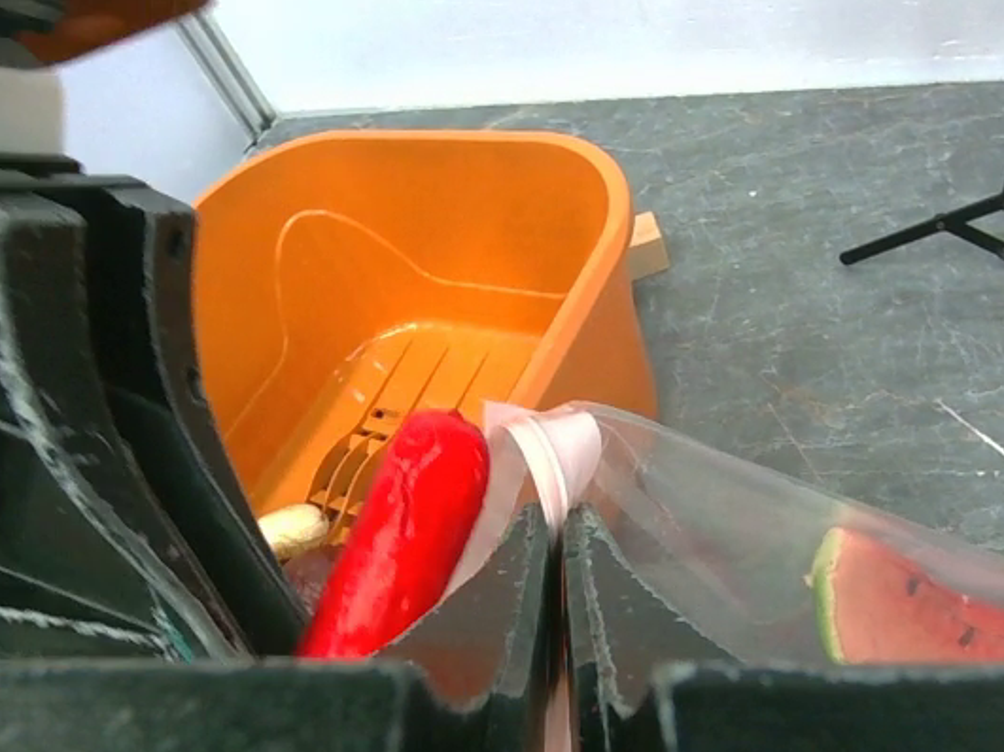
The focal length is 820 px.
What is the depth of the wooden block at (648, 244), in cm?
54.2
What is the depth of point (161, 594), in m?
0.162
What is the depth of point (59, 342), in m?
0.144
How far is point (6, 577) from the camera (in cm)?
16.4
